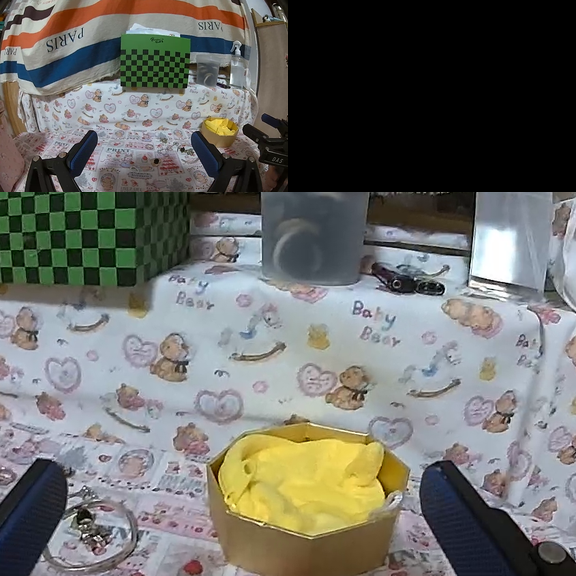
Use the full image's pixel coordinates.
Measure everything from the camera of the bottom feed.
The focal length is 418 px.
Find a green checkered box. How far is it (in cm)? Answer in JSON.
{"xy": [71, 195], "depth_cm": 25.4}
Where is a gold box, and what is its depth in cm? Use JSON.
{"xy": [310, 544], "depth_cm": 18.7}
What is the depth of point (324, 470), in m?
0.278
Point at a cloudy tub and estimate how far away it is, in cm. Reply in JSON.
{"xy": [313, 216], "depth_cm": 28.0}
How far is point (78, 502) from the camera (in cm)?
25.8
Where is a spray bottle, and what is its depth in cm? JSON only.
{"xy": [511, 195], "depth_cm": 27.7}
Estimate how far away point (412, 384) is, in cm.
27.7
